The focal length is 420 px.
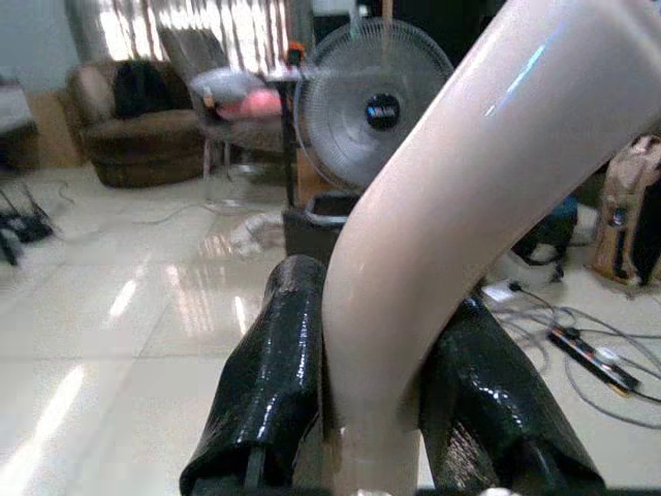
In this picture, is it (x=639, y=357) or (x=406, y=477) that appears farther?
(x=639, y=357)

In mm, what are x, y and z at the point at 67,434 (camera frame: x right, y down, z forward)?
(-580, 425, 928)

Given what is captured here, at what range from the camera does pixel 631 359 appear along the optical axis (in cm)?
106.1

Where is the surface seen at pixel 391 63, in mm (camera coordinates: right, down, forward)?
(153, -435, 1011)

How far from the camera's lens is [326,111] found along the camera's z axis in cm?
102.7

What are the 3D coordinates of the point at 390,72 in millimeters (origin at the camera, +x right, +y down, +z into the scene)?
(150, -413, 1013)

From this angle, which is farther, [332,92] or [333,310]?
[332,92]

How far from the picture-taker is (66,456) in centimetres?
88.7

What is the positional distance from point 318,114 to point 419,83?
26.0 centimetres

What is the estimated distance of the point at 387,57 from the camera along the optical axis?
1.009 m

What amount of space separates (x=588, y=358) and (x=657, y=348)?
21.5 centimetres

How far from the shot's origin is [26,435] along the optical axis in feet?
3.053

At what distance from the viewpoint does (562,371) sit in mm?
1031

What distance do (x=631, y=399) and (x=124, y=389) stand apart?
120.2cm

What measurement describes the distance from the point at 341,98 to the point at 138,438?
0.902 meters

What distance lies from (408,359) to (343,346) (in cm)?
1.1

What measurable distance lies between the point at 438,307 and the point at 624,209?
1.495m

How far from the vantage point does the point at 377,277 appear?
62 mm

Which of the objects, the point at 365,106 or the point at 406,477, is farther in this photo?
the point at 365,106

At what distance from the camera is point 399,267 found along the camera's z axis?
0.061 metres

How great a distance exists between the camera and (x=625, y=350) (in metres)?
1.085
